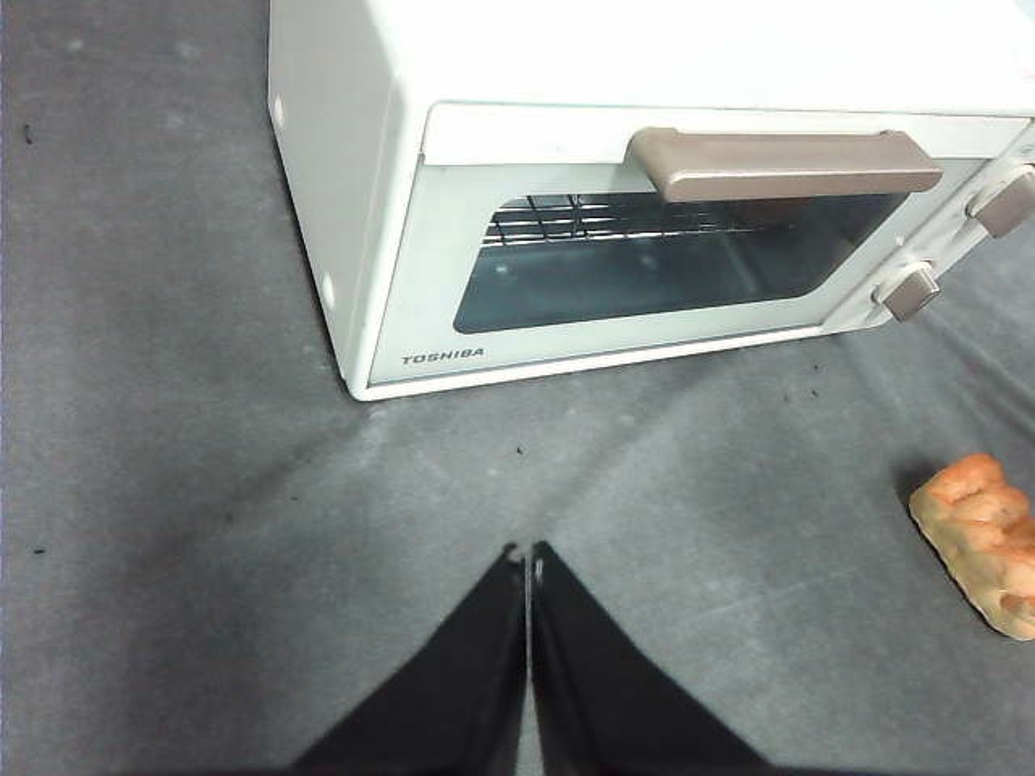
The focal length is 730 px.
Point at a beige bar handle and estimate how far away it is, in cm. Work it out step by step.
Position in the image: (785, 164)
Endpoints: (785, 134), (785, 198)
Size in pixels = 198 - 134 = 64 px
Real size: about 2.5 cm
Depth = focal length * real size / size in pixels = 730 * 2.5 / 64 = 28.5 cm
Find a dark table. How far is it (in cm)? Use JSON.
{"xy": [194, 534], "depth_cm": 32.1}
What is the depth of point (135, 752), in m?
0.273
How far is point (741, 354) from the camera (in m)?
0.484
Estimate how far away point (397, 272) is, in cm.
27.6
